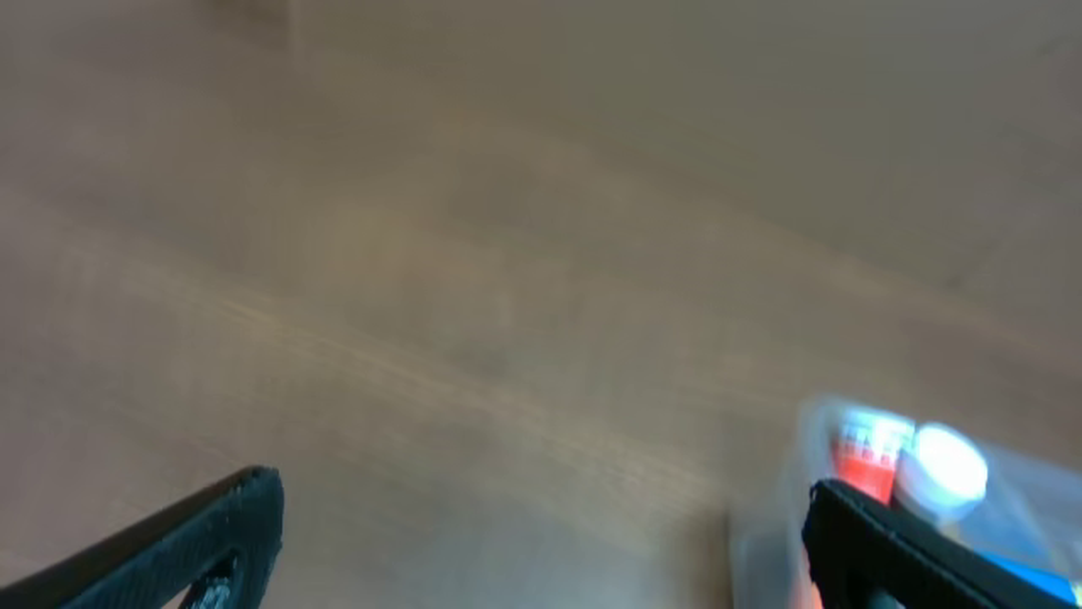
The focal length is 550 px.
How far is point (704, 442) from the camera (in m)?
0.35
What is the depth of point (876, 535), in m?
0.08
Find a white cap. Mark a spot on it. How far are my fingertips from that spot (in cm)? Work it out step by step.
Where the fingertips would meet: at (537, 499), depth ≈ 9.5 cm
White cap: at (940, 481), depth ≈ 23.1 cm
Forward = object depth − fingertip depth = 23.1 − 9.5 = 13.6 cm
Right of the fingertips ≈ 17.0 cm
Down from the fingertips ≈ 4.1 cm
Straight-line distance = √(forward² + right² + down²) = √(13.6² + 17.0² + 4.1²) = 22.2 cm
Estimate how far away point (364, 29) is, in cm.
60.8
